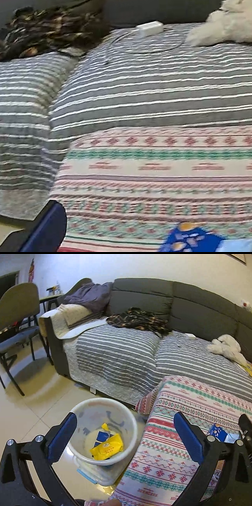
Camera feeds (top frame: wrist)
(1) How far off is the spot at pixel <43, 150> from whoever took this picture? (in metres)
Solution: 0.494
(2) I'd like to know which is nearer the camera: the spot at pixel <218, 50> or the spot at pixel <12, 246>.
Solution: spot at pixel <12, 246>
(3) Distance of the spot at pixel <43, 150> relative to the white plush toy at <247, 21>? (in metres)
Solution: 0.507
